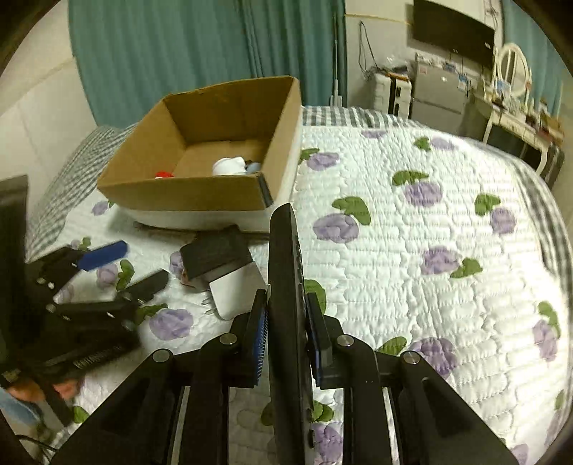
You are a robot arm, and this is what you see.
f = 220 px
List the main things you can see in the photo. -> There is an open box, a floral quilt, black gripper parts, a long dark object, a small black and white item, curtains, a wall-mounted screen and a mirror.
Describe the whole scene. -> A bed covered with a white quilt with purple flowers and green leaves fills most of the view, and an open box with a few items inside sits on it. A black gripper reaches in from the bottom around a long dark object, with another black mechanism at the left. Behind the bed are teal curtains, a dark screen on the wall and a table with a mirror.
Distance of pixel (355, 378) from the lens (cm)? Return JSON. -> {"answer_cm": 5.5}
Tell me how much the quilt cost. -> I can't tell what the quilt cost, because the photo doesn't show its price.
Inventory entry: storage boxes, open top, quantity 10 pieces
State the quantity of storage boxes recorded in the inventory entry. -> 10 pieces
